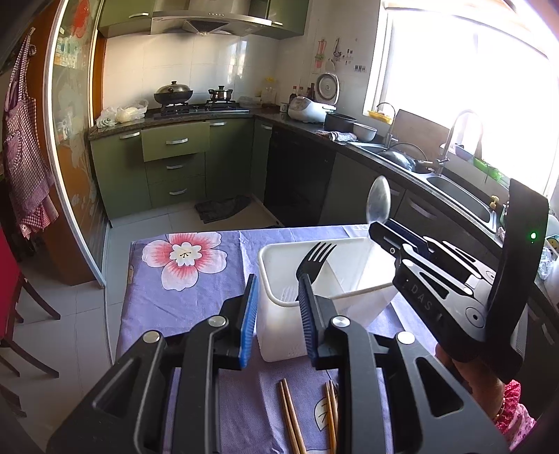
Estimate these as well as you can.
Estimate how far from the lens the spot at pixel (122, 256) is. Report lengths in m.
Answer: In camera coordinates, the spot at pixel (122, 256) has a depth of 1.184 m.
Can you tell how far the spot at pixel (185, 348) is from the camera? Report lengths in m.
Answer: The spot at pixel (185, 348) has a depth from the camera of 0.063 m.
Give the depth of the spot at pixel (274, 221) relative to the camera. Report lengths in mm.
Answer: The camera is separated from the spot at pixel (274, 221) by 1736 mm.
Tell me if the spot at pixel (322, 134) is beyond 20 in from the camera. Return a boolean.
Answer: True
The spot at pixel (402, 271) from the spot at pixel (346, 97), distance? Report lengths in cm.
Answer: The spot at pixel (346, 97) lies at a distance from the spot at pixel (402, 271) of about 169.4 cm.
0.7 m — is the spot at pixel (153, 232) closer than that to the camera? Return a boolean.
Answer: False
